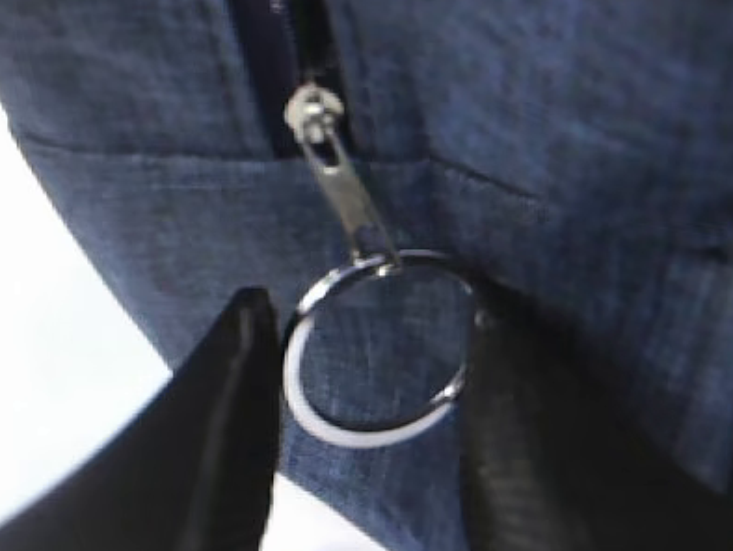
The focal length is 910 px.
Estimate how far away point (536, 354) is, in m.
0.100
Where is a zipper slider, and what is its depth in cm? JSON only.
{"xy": [315, 112], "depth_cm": 10.7}
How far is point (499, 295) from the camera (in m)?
0.112
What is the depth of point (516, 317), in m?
0.110
